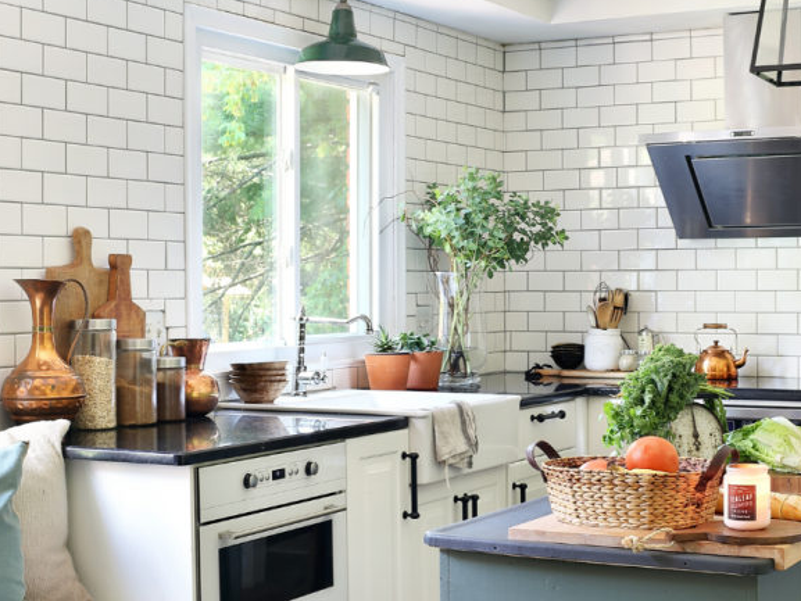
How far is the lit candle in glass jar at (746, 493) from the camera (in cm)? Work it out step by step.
Opposite edges: (746, 463), (746, 529)
Actual span ≈ 13.1 cm
Span in the image = 529 − 463 = 66 px
Focal length ≈ 1330 px
Distance = focal length × actual span ÷ span in the image = 1330 × 13.1 ÷ 66 = 264.0 cm
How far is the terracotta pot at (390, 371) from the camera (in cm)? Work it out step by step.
Opposite edges: (364, 360), (410, 360)
Actual span ≈ 17.2 cm
Span in the image = 410 − 364 = 46 px
Distance = focal length × actual span ÷ span in the image = 1330 × 17.2 ÷ 46 = 497.3 cm
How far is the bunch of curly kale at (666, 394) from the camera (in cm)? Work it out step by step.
Opposite edges: (605, 416), (725, 416)
Actual span ≈ 25.6 cm
Span in the image = 725 − 605 = 120 px
Distance = focal length × actual span ÷ span in the image = 1330 × 25.6 ÷ 120 = 283.7 cm
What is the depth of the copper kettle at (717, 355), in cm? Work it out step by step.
Opposite edges: (720, 323), (720, 386)
Actual span ≈ 25.7 cm
Span in the image = 386 − 323 = 63 px
Distance = focal length × actual span ÷ span in the image = 1330 × 25.7 ÷ 63 = 542.6 cm
